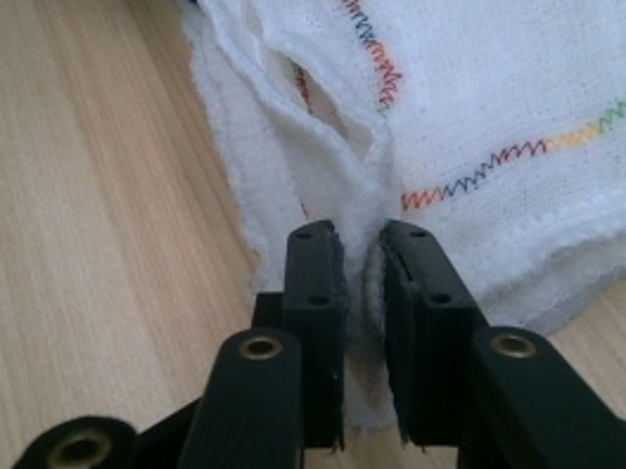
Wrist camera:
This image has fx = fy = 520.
[INFO] the spot at pixel [292, 181] depth (meters): 0.109
[INFO] the cloth at [548, 86] depth (meters): 0.123
[INFO] the spot at pixel [537, 354] depth (meters): 0.066
[INFO] the spot at pixel [508, 1] depth (meters): 0.128
[INFO] the spot at pixel [409, 100] depth (meters): 0.115
